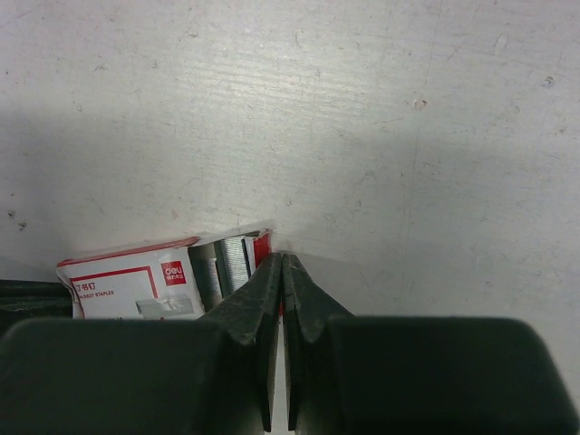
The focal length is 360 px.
### What's the spatial distance between pixel (383,159) and pixel (564,352)? Report lengths in mm.
106 millimeters

### Pixel (570,252) and pixel (18,291): distance? Report lengths in mm.
220 millimeters

### Report the depth value at pixel (383,159). Report lengths in mm.
137 millimeters

### What distance separates pixel (570,252) from the camera? Report lengths in mm.
132 millimeters

### Who's closer to the camera, pixel (564,352) or pixel (518,398)?
pixel (518,398)

### Distance of pixel (187,163) from the lens? Report lengths in mm.
149 millimeters

